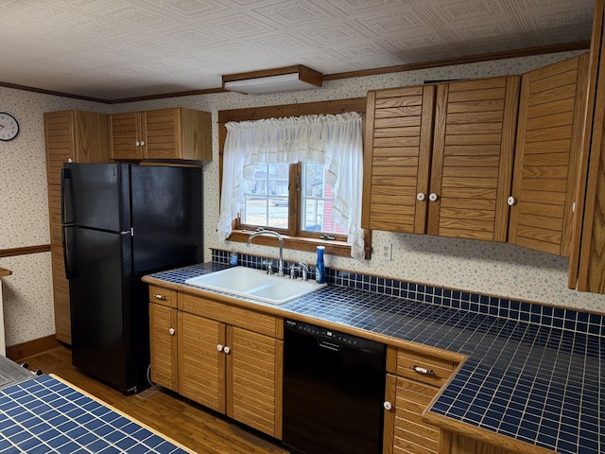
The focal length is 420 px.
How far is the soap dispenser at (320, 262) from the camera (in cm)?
283.8
